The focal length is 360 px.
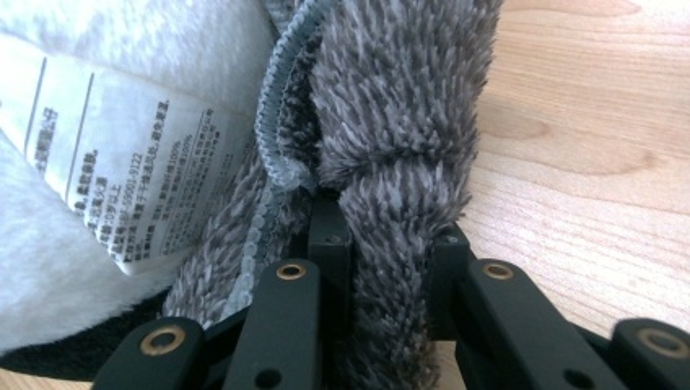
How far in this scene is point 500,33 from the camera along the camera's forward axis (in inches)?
5.85

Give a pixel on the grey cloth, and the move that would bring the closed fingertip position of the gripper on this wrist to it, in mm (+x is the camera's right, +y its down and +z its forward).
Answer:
(391, 163), offset (2, -13, -34)

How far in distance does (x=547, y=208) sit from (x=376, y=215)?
80mm

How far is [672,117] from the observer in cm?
12.0

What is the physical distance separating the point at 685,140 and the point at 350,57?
119 millimetres

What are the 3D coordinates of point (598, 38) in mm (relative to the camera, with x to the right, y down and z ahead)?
(98, -60, 135)

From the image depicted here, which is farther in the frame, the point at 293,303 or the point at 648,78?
the point at 648,78

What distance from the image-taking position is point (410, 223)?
0.08 m

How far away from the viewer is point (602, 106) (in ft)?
0.42

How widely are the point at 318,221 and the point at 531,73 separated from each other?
4.41 inches

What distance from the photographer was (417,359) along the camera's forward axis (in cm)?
7.6

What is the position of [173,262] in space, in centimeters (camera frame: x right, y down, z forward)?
(-4.6, 1.8, 9.6)

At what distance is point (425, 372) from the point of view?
7.9cm

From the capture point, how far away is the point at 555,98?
13.4 cm

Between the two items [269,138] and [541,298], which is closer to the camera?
[541,298]

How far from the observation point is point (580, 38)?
137mm

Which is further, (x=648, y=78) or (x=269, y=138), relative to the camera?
(x=648, y=78)

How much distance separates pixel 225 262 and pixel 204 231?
0.43 inches
